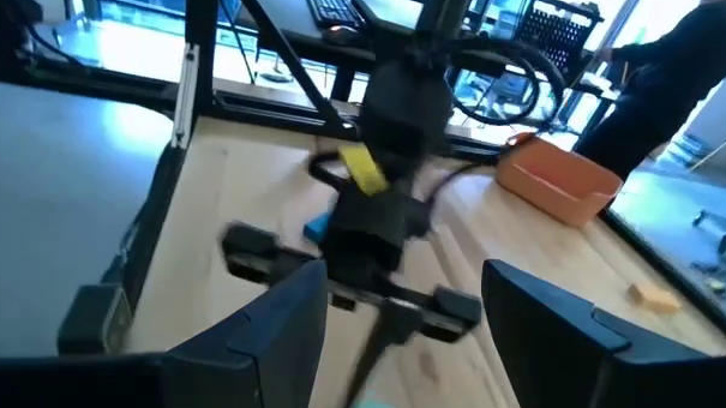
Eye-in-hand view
1. Verify: the point at (313, 186) has smaller depth from the camera than the point at (511, 297).
no
2. Verify: the point at (600, 216) has smaller depth from the camera than the point at (421, 136).
no
3. Verify: the point at (589, 275) has smaller depth from the camera than the point at (172, 21).
yes
4. Estimate the distance between the camera and the point at (358, 373). Answer in cm. Leave out the unit.
25.0
5. I'm wondering how far the point at (600, 216) is from the point at (421, 136). Answer in cm. Leave out the unit.
63.3
